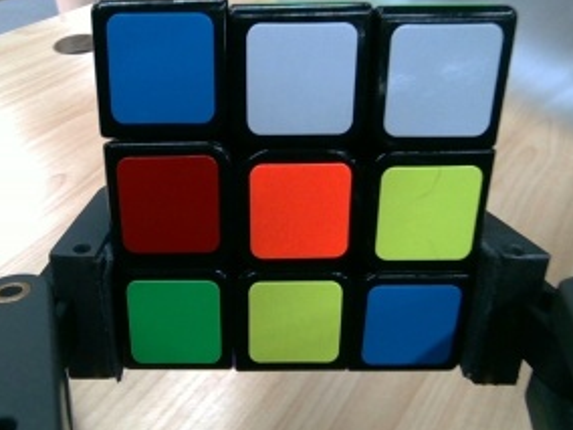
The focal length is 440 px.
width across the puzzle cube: 6.3 centimetres
